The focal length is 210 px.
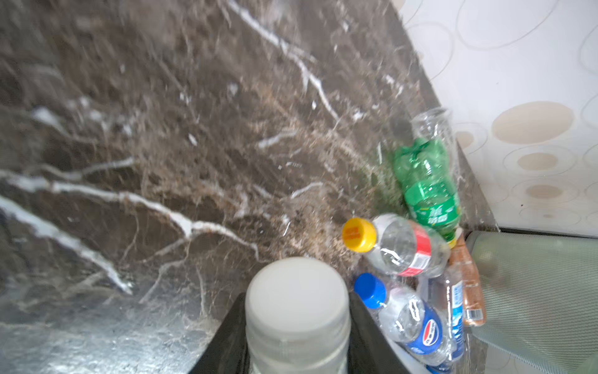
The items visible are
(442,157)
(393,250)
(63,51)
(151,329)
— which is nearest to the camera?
(63,51)

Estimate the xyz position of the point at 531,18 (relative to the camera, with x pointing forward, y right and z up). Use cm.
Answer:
(28.7, 32.3, 21.6)

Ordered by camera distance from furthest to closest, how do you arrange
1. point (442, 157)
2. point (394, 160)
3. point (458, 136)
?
point (458, 136), point (394, 160), point (442, 157)

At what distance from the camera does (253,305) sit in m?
0.073

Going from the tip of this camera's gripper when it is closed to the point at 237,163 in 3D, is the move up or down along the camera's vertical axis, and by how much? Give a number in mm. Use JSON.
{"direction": "up", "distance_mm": 68}

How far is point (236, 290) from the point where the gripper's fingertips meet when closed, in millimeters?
90

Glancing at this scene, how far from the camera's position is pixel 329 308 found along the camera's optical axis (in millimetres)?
71

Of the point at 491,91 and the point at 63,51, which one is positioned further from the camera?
the point at 491,91

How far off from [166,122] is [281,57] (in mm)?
114

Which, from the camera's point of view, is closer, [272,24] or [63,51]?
[63,51]

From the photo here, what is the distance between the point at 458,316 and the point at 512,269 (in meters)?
0.194

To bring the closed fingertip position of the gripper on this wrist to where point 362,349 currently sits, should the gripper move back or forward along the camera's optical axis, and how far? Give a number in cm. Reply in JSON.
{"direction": "back", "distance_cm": 2.6}

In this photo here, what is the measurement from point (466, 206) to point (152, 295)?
22.66 inches

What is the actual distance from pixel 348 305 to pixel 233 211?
0.376 feet

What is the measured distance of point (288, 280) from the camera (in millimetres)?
81

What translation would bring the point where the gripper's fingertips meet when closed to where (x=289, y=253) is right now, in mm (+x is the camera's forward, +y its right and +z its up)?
(101, -6, -7)

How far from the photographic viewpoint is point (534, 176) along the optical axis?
48.3 cm

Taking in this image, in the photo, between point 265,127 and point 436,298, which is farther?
point 436,298

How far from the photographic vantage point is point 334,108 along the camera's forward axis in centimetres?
23.0

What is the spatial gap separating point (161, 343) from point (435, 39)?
0.507 m

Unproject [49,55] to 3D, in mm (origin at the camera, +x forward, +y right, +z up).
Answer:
(110, -130, 65)

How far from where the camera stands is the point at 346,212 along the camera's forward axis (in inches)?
9.47

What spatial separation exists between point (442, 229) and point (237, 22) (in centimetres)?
32.6

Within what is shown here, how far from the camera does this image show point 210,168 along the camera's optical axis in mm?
156

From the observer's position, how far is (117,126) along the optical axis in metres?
0.126

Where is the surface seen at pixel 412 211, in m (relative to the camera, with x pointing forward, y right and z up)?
(0.292, 0.162, -0.032)

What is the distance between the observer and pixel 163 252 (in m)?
0.138
